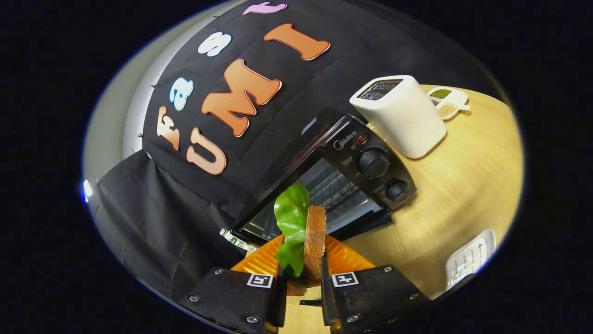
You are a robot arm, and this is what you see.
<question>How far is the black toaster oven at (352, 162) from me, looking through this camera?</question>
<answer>The depth at the black toaster oven at (352, 162) is 6.5 inches.</answer>
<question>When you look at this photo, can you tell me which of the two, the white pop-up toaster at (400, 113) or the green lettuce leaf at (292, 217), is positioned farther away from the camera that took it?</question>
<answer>Between the white pop-up toaster at (400, 113) and the green lettuce leaf at (292, 217), the greater distance from the camera belongs to the white pop-up toaster.</answer>
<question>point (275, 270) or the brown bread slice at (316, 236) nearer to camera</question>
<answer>Point (275, 270) and the brown bread slice at (316, 236) differ in depth, and the closer of them is point (275, 270).</answer>
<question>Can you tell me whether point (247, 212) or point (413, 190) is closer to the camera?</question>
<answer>Measured from the camera, the closer of point (247, 212) and point (413, 190) is point (413, 190).</answer>
